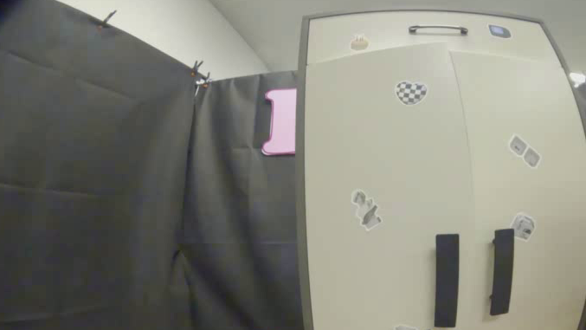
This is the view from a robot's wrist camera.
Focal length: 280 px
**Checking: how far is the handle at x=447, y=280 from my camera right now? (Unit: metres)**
0.296 m

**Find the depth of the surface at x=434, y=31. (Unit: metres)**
0.450 m

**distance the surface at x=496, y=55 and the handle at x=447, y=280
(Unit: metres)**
0.455 m

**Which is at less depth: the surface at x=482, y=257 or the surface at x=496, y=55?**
the surface at x=482, y=257

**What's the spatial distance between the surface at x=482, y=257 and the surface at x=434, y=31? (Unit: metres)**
0.488 m

